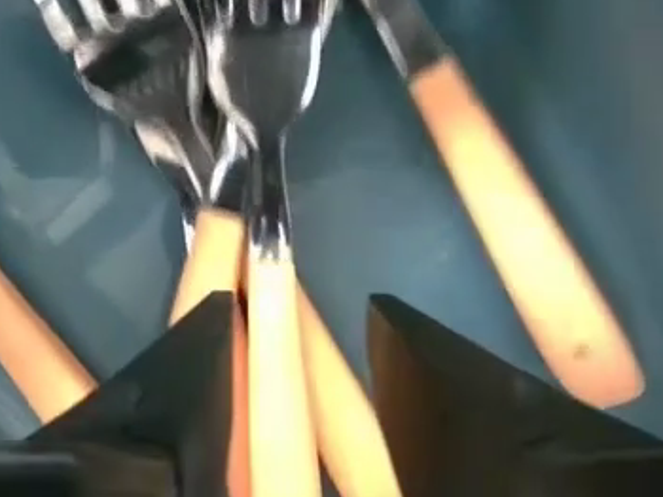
**Question:** How wide is the orange handle at pixel 557,300 from the gripper's point of view? Tell me briefly.
**Answer:** 1.7 centimetres

**Question:** Let me know the depth of the orange handle at pixel 557,300. Tell me briefly.
**Answer:** Somewhere near 14.4 centimetres.

